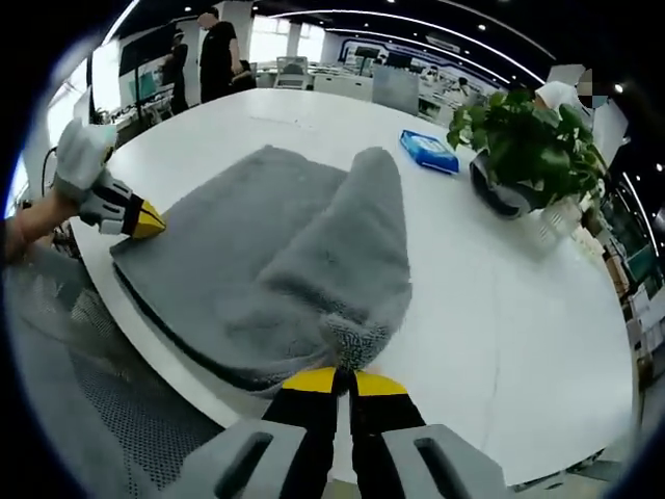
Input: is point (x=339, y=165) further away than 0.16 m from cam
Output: yes
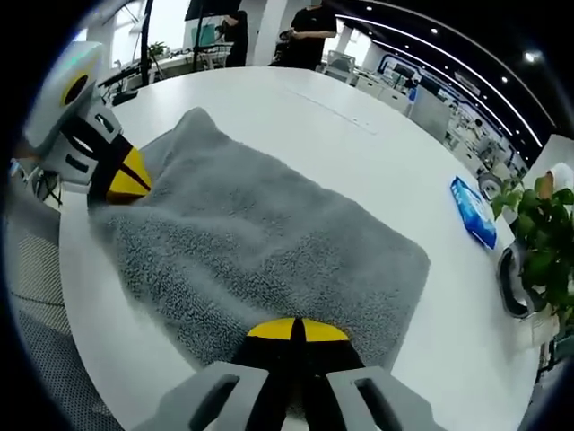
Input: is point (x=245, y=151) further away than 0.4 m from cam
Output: no
